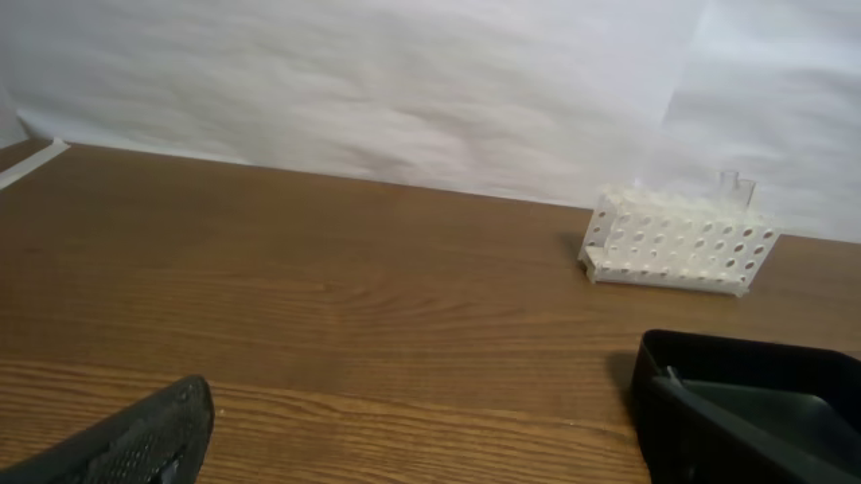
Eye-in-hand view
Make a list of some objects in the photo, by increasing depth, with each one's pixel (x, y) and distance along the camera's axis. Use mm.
1. black plastic bin: [708, 409]; 78 mm
2. white test tube rack: [634, 235]; 451 mm

